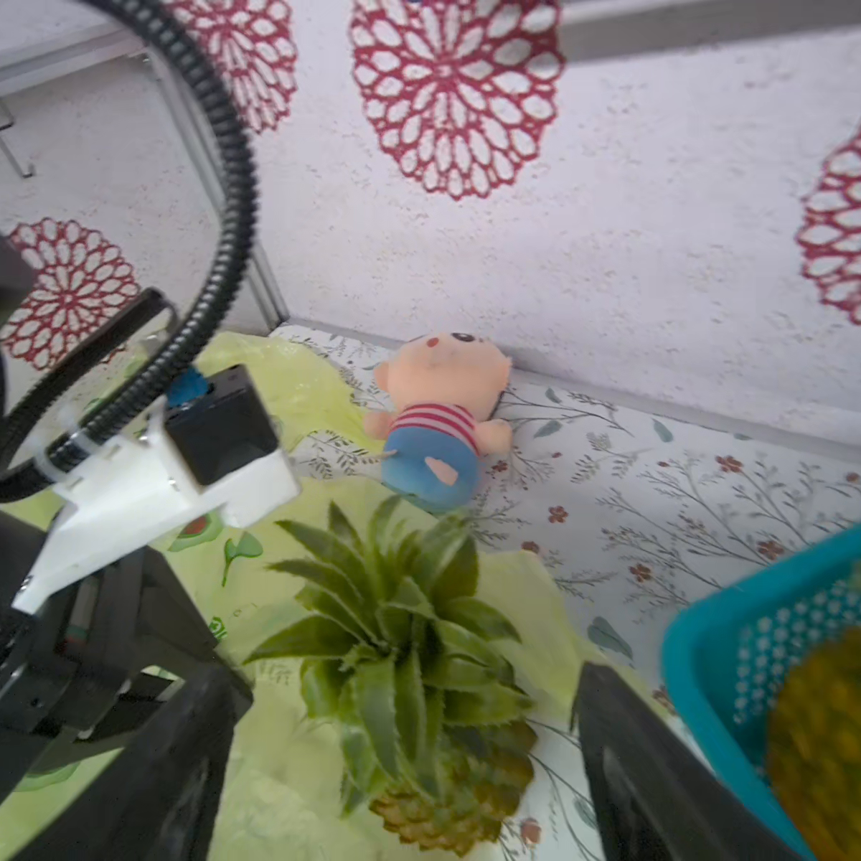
<question>What forward advance puts the fingertips level with the plush toy?</question>
<answer>33.7 cm</answer>
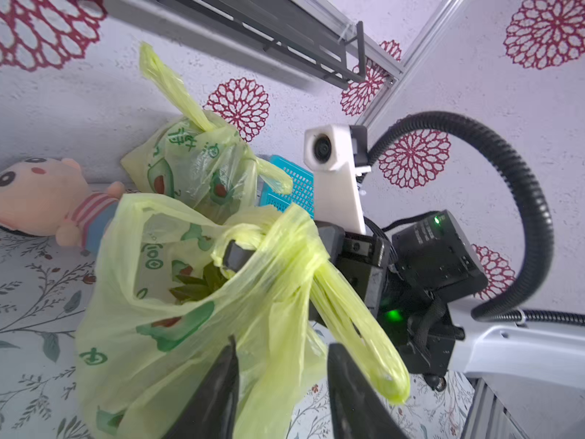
<question>What forward advance puts the fingertips level with the plastic bag at column 195, row 163?</question>
<answer>25.9 cm</answer>
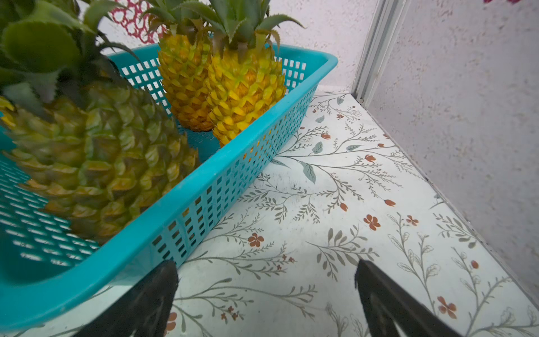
<question>What forward advance puts the fingertips level with the pineapple at column 104, row 153?</question>
<answer>3.5 cm</answer>
